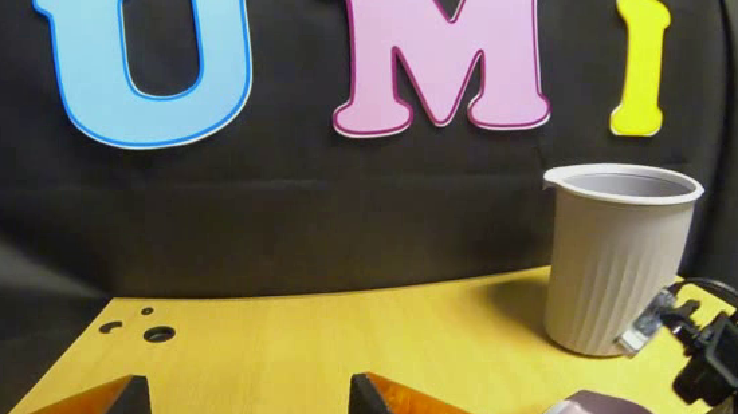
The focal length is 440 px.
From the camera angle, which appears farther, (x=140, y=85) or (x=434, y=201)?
(x=434, y=201)

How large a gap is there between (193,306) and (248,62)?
0.449 metres

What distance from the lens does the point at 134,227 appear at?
0.586 meters

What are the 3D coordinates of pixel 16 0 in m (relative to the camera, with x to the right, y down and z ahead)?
(-0.493, -0.354, 0.400)

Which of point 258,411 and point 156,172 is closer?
point 258,411

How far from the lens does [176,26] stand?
49.7 cm

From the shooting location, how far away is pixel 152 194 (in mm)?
576

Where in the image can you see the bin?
(617, 256)

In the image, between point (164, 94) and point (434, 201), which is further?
point (434, 201)

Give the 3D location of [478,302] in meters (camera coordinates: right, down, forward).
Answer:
(0.191, 0.179, 0.696)

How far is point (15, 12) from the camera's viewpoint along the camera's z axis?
40.6 cm

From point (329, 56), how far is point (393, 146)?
176 mm

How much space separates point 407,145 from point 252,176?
0.773 feet

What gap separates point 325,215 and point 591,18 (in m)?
0.614

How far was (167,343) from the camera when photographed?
53.4 centimetres

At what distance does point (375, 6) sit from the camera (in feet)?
1.830

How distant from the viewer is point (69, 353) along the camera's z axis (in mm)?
463

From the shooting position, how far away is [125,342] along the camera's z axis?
51.9 cm
